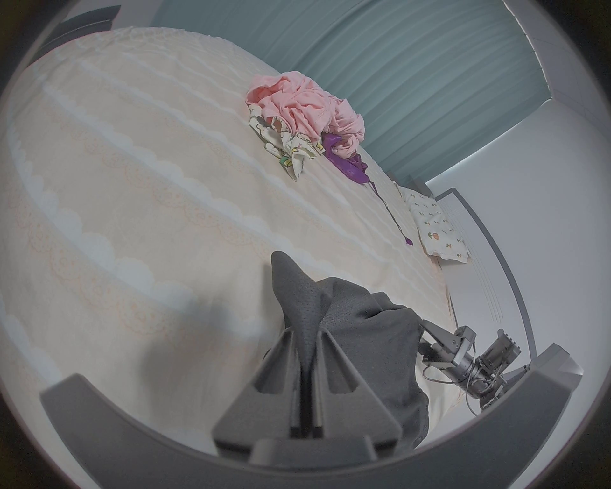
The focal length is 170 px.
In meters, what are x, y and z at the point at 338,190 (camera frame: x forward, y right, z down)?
(0.296, 0.063, -0.101)

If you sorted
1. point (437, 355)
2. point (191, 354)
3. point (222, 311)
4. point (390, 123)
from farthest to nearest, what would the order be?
1. point (390, 123)
2. point (437, 355)
3. point (222, 311)
4. point (191, 354)

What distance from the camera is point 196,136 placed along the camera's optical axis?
13.0 centimetres

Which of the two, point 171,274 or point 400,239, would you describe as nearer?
point 171,274

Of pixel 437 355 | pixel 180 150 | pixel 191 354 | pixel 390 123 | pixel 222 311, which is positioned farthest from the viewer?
pixel 390 123

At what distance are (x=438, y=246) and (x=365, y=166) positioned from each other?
714mm

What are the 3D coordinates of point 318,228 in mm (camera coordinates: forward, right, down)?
(200, 16, -20)

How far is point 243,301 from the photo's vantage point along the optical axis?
0.339 feet

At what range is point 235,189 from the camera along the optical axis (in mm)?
139

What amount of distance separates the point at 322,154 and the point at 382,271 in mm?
288

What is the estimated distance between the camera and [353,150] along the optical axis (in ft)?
1.111

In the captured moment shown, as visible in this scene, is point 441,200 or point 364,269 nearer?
point 364,269

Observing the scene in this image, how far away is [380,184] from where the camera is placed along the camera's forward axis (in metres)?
0.702

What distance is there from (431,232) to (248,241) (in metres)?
1.073

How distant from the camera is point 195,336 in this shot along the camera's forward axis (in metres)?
0.075

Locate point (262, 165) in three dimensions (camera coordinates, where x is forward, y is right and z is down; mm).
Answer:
(182, -50, -94)

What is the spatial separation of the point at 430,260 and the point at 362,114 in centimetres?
122.1

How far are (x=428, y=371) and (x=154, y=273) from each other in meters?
0.485

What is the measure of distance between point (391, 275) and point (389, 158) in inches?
60.19

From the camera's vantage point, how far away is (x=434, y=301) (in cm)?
51.4

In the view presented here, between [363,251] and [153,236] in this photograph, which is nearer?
[153,236]

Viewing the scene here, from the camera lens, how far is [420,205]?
103.0 centimetres

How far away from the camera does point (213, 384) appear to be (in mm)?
67
